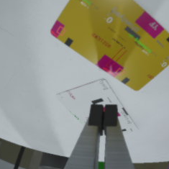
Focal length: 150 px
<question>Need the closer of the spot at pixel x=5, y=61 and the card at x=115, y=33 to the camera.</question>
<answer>the card at x=115, y=33</answer>
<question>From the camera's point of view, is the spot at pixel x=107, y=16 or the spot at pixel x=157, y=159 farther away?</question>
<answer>the spot at pixel x=157, y=159</answer>
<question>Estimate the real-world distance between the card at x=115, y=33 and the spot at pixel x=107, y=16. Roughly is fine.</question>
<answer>13 mm</answer>
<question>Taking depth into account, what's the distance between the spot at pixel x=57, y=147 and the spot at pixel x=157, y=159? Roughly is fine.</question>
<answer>167 mm</answer>
